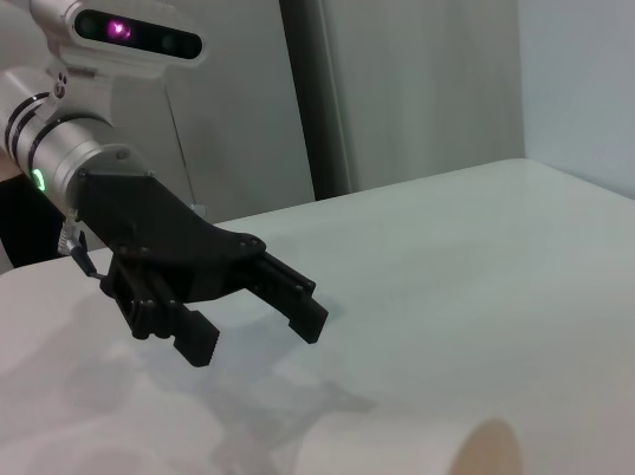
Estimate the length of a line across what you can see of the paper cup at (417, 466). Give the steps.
True size ≈ 11.8 cm
Edges: (296, 466), (520, 466)
Size in the image = 520 - 296 = 224 px
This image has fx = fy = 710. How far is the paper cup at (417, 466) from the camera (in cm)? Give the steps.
Depth = focal length × true size / size in the image = 710 × 11.8 / 224 = 37.4 cm
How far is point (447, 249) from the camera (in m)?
0.632
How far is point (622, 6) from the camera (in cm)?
64.1
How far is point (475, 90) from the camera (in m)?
1.258
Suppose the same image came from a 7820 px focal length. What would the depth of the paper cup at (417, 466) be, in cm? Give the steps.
Depth = focal length × true size / size in the image = 7820 × 11.8 / 224 = 411.9 cm
